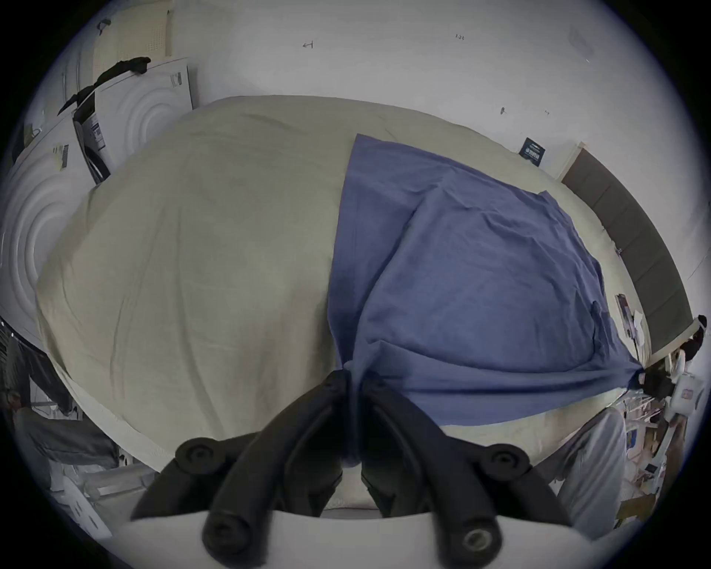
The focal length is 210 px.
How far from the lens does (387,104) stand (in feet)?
2.41

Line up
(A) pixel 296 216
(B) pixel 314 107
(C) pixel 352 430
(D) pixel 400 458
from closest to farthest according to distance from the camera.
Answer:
1. (D) pixel 400 458
2. (C) pixel 352 430
3. (A) pixel 296 216
4. (B) pixel 314 107

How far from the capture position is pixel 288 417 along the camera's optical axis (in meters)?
0.07

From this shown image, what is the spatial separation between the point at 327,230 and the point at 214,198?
164mm

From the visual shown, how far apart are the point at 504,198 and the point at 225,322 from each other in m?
0.47

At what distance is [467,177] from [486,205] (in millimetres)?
82

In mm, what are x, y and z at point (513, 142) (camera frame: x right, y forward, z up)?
(873, 762, 794)

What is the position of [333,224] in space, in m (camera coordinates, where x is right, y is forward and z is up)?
(-0.024, 0.215, 0.064)

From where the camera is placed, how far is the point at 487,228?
24.8 centimetres

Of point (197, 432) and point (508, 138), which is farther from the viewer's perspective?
point (508, 138)

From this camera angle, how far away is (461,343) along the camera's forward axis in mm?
167

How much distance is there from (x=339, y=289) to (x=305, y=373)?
7.4 cm

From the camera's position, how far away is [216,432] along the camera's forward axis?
10.4 centimetres

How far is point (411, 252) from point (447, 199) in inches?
5.20

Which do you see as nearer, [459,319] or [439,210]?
[459,319]

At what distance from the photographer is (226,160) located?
0.873ft

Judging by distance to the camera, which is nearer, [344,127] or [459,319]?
[459,319]

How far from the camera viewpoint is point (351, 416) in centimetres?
8.8

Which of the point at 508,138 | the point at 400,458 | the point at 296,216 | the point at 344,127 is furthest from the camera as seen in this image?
the point at 508,138

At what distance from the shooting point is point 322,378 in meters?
0.14

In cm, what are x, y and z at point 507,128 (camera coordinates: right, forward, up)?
(80.5, 70.7, 83.6)

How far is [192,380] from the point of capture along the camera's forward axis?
0.392ft

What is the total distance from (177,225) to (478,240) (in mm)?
374
